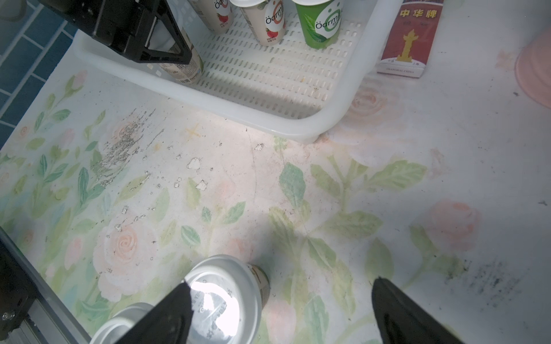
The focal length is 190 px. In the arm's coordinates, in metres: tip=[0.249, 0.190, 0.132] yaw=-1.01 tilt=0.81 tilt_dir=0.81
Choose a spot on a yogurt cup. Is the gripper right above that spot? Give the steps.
Yogurt cup: pixel (320, 15)
Where the gripper would land: (307, 264)
Offset right in the picture ≈ 0.031 m
Offset up in the picture ≈ 0.247 m
Picture right, in the arm's axes = (cos(yaw), sin(yaw)) = (cos(-1.01), sin(-1.01)) = (0.532, -0.847)
Picture up, in the arm's axes = (-sin(yaw), cos(yaw)) = (0.847, 0.532)
Move = offset right × picture right + offset up × picture up = 0.031 × (0.532, -0.847) + 0.247 × (0.847, 0.532) = (0.226, 0.105) m
Goal = tip + move = (0.249, 0.190) + (0.226, 0.105) = (0.475, 0.295) m
Length of the move = √(0.226² + 0.105²) = 0.249 m
Lined up (within 0.02 m)? 0.249 ≥ 0.02, so no
